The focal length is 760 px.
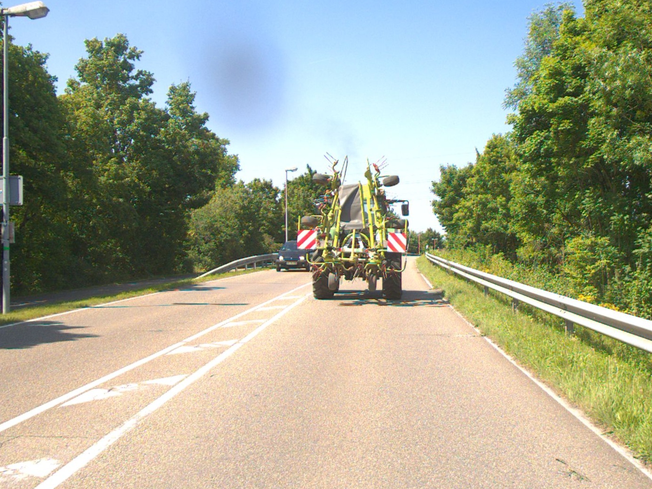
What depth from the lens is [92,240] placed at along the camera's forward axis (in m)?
33.3

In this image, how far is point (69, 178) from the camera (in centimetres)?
3367

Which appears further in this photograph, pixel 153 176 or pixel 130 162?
pixel 153 176

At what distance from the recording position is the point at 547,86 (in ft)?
69.6

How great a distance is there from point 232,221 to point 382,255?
4255cm

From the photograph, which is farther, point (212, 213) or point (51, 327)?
point (212, 213)

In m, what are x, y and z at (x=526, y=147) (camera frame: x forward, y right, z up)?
(22.43, 6.01, 2.76)

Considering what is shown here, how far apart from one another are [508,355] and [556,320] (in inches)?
92.4

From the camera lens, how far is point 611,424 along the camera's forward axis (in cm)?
605

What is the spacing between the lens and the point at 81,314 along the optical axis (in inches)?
609

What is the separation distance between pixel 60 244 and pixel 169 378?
22.7 metres

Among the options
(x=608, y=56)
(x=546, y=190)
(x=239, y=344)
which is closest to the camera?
(x=239, y=344)

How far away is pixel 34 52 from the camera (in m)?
24.1

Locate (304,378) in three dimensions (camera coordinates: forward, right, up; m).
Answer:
(8.33, -0.23, -1.39)

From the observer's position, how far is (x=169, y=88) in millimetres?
40341

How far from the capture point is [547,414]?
655cm

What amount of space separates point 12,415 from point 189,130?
33.4 meters

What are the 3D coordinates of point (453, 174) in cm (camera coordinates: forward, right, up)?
(6214, 1052, 548)

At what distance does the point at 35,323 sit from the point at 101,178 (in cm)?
1980

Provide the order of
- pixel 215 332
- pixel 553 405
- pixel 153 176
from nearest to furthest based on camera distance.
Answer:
pixel 553 405 < pixel 215 332 < pixel 153 176

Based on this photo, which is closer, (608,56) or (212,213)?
(608,56)

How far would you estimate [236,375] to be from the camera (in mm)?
8431

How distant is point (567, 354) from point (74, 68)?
35539 mm
